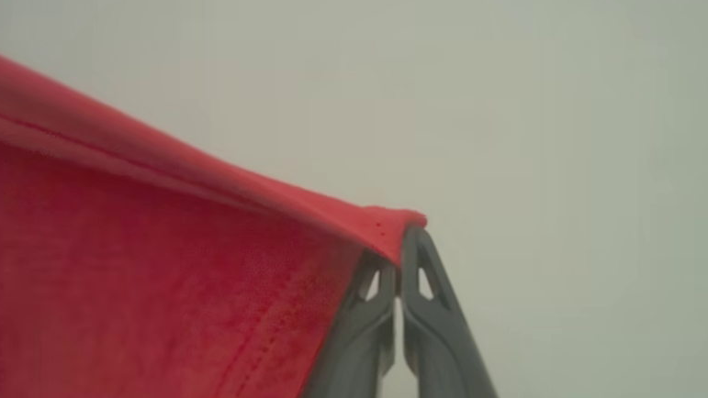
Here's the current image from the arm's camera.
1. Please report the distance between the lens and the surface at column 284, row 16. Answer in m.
approx. 0.306 meters
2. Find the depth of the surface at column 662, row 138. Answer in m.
approx. 0.270 meters
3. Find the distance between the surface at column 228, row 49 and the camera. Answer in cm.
approx. 30.6 centimeters
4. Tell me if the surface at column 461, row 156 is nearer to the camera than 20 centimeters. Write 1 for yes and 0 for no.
0
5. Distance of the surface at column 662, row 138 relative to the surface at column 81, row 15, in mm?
approx. 384 millimeters
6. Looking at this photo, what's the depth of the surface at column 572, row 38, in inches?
approx. 11.3 inches
